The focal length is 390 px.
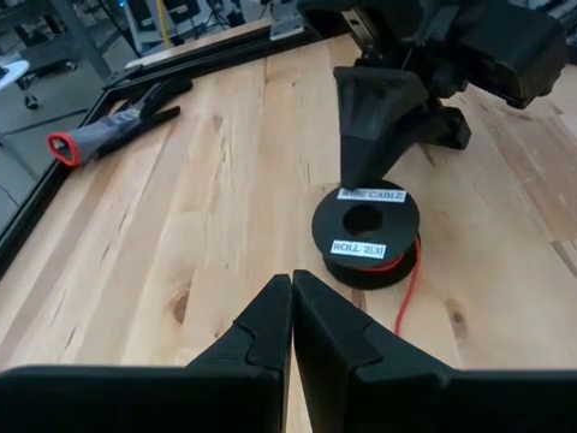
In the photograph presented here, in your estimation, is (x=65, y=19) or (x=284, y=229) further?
(x=65, y=19)

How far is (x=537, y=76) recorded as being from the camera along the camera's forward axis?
0.24 metres

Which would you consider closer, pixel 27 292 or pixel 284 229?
pixel 284 229

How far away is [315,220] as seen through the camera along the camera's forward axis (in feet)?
0.90

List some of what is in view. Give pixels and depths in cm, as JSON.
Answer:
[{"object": "small black spool", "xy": [366, 235], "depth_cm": 25.4}]

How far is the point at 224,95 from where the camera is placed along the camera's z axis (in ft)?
1.77

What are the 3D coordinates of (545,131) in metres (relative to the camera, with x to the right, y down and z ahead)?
(0.204, -0.068, 0.325)

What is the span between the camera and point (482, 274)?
250 millimetres

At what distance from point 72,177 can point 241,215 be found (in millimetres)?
286

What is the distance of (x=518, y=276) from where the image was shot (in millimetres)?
244

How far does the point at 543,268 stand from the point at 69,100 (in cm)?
376.7

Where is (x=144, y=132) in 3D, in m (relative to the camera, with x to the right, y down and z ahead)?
(-0.200, -0.116, 0.527)

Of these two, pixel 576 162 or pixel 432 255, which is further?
pixel 576 162

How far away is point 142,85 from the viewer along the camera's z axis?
0.62 m

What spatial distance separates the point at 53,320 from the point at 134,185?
174 millimetres

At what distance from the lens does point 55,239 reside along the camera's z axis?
0.41 m

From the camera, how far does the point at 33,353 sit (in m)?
0.30

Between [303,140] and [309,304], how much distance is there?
0.34 meters
